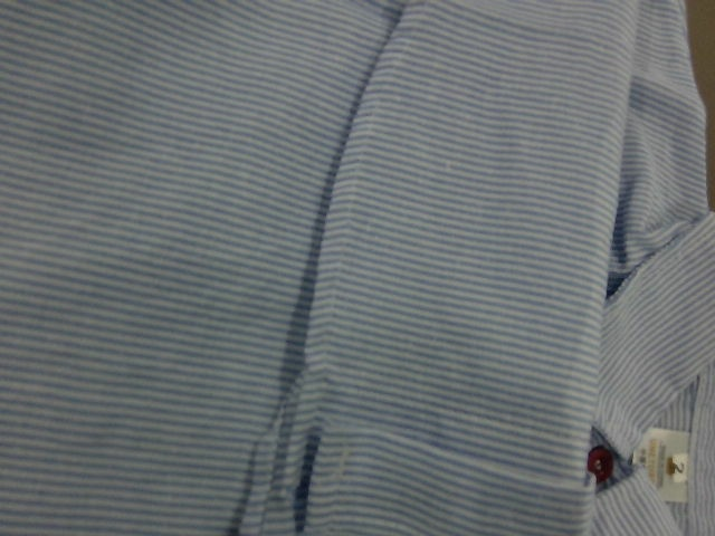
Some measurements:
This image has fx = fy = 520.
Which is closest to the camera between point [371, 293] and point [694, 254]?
Of point [371, 293] and point [694, 254], the camera is closer to point [371, 293].
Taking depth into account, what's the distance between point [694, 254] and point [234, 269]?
Taking depth into account, point [694, 254] and point [234, 269] are 16.8 centimeters apart.
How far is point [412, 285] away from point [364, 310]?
The vector from point [412, 285] to point [364, 310] has a length of 1.6 centimeters.
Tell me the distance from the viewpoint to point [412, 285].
Measured from the camera, point [412, 285] is 15.2 centimeters away.
